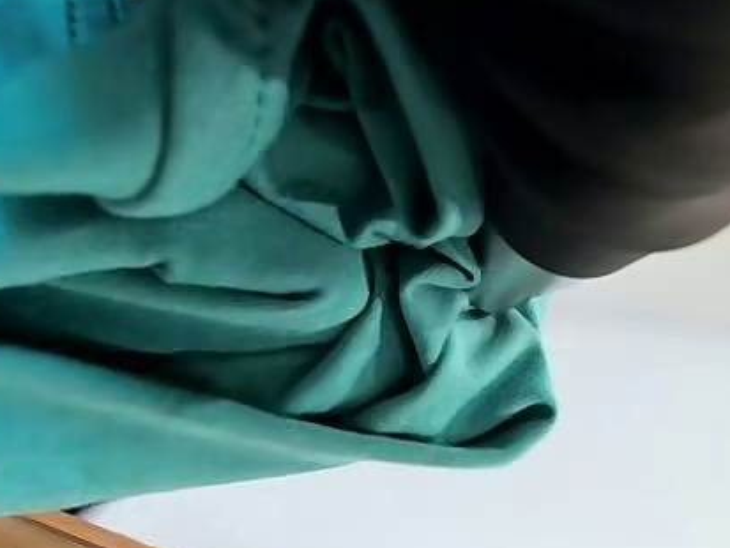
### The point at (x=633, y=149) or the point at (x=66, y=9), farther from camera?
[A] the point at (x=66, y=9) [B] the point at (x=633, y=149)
[A] the point at (x=66, y=9)

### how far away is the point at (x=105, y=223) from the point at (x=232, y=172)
20 millimetres

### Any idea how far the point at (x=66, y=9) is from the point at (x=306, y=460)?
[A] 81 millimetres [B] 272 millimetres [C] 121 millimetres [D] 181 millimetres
[A] 81 millimetres

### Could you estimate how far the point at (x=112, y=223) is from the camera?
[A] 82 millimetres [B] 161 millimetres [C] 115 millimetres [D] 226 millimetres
[A] 82 millimetres

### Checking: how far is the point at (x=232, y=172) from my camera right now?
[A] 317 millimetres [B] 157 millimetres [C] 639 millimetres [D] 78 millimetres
[D] 78 millimetres

